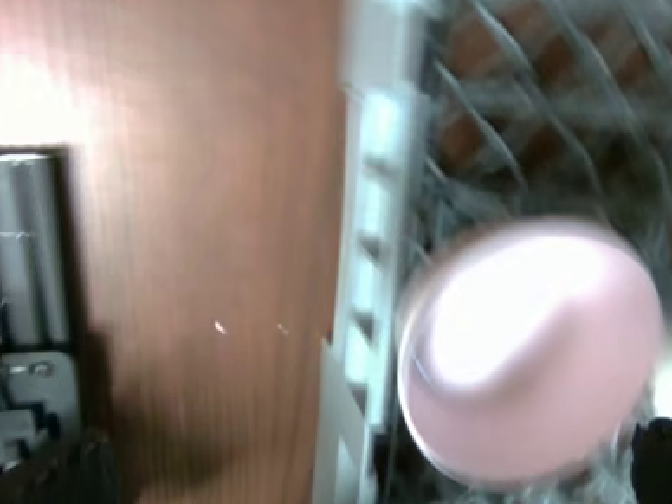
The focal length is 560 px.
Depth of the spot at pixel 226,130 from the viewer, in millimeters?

319 millimeters

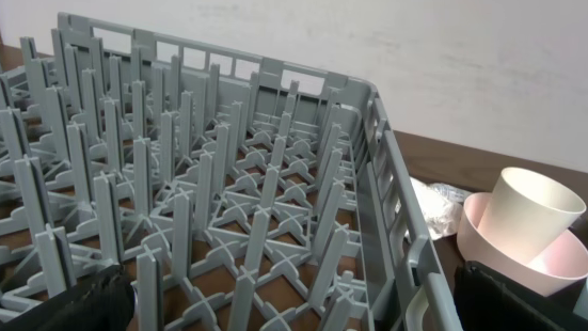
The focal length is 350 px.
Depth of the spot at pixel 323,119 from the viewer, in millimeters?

489 millimeters

